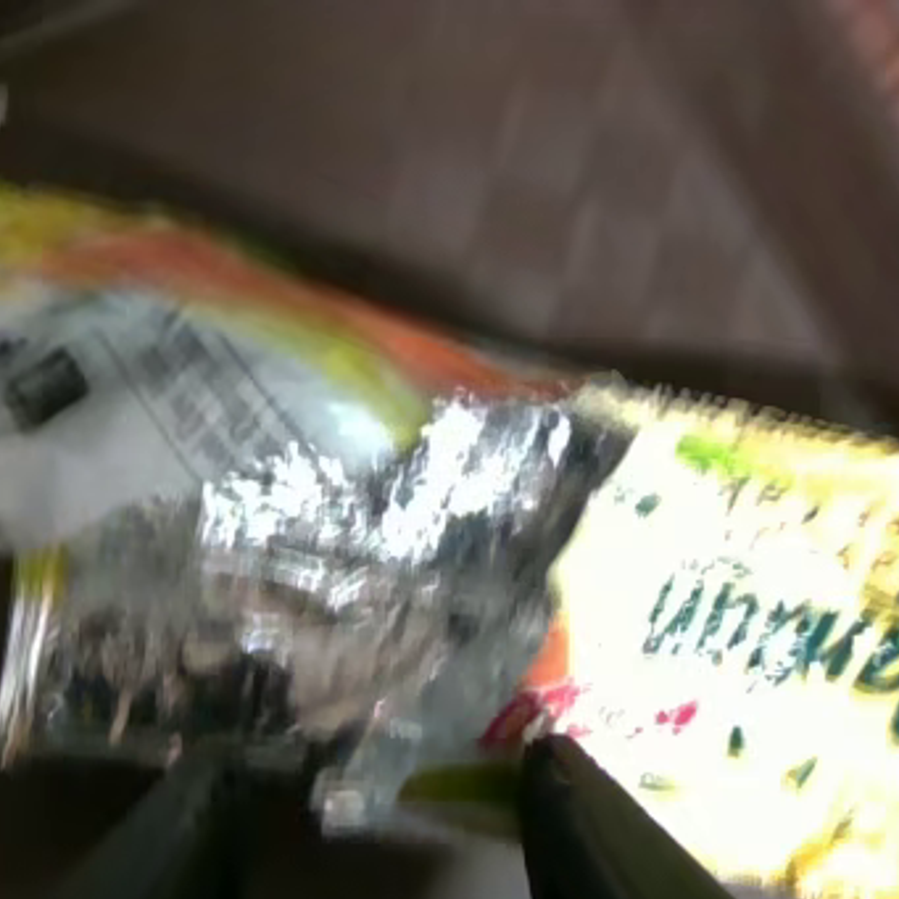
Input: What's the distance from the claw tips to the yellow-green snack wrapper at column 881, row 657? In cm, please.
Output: Approx. 6.1 centimeters.
